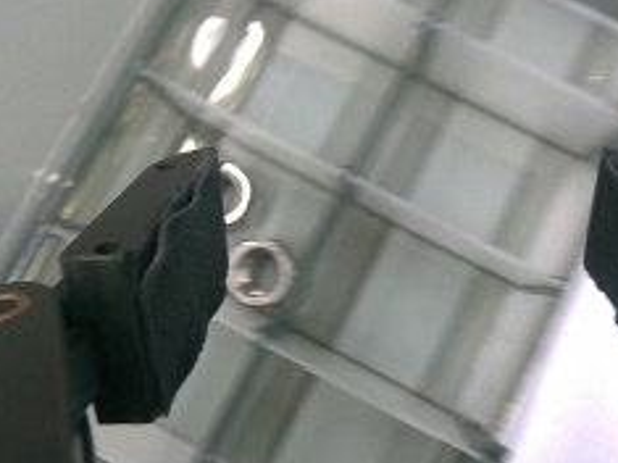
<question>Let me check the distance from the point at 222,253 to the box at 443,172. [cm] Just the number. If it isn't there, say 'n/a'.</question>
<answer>10.5</answer>
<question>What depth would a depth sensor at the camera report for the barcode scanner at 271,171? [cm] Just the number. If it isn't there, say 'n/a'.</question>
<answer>n/a</answer>
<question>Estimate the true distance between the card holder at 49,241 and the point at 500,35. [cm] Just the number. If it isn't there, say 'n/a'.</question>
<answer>n/a</answer>
